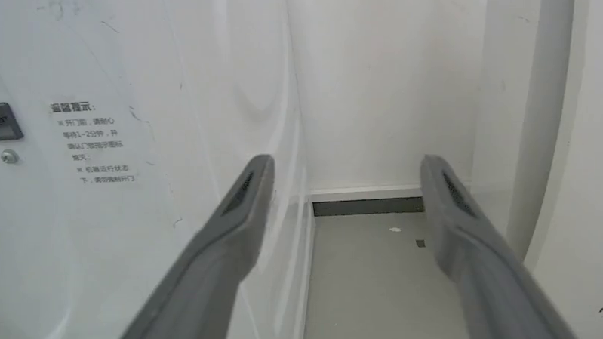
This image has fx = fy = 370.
<question>How far back from the lens is the spot at pixel (494, 323), in centimeters? Round it. Format: JSON</question>
<answer>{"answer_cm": 7}</answer>
<question>distance the spot at pixel (494, 323) and the spot at pixel (54, 305)
(Unit: centimeters) Round it. Format: JSON</question>
<answer>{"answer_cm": 34}</answer>
<question>what is the distance from camera to the spot at pixel (534, 223) minus the distance to the spot at pixel (16, 254)
(Unit: centimeters) Round it. Format: JSON</question>
<answer>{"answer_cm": 16}</answer>
<question>From this vantage point, how far off is the spot at pixel (54, 305), in centimeters? Round it. Format: JSON</question>
<answer>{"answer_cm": 31}</answer>
<question>What's the depth to the spot at pixel (317, 112), in centimeters? Round it. Format: JSON</question>
<answer>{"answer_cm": 73}</answer>
